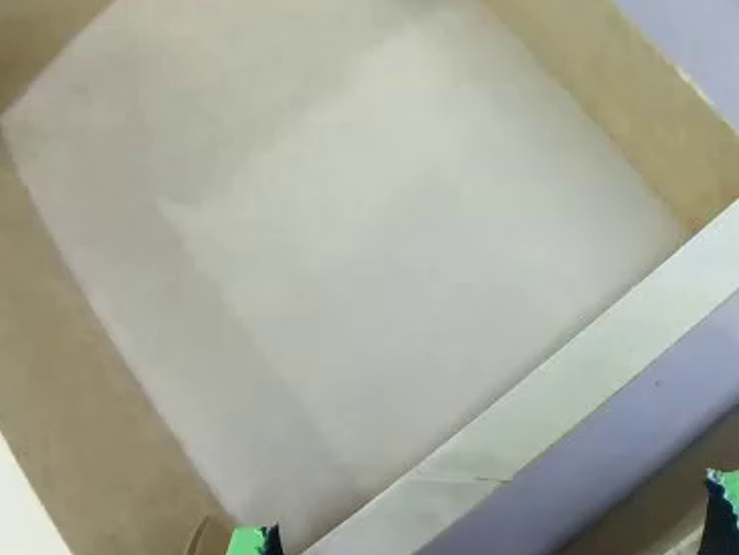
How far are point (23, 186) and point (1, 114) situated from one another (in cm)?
4.0

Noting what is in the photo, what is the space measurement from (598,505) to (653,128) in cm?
11.9

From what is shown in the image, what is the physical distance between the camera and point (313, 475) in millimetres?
240

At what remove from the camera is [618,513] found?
20.3 cm

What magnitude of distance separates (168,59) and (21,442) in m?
0.16

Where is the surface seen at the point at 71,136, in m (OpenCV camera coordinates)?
(-0.122, -0.058, 0.280)

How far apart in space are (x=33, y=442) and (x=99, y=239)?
105mm

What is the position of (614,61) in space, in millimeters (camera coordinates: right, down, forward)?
(64, -59, 183)

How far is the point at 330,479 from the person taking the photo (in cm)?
23.9

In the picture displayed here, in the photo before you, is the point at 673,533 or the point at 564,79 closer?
the point at 673,533

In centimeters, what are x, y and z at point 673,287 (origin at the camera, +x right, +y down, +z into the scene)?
(6.1, 0.2, 13.9)

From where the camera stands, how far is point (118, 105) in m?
0.28

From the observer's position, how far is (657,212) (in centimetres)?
22.5

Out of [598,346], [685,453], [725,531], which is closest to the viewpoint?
[725,531]

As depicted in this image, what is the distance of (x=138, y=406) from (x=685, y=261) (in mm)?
191

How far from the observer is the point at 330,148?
25.3 cm

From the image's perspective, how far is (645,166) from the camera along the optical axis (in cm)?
21.8

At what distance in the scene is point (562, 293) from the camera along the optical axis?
0.752 feet

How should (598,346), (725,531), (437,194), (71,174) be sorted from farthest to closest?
(71,174)
(437,194)
(598,346)
(725,531)

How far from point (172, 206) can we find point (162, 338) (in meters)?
0.05

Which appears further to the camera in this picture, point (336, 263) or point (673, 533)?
point (336, 263)

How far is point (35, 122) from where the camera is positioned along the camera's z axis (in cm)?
28.6
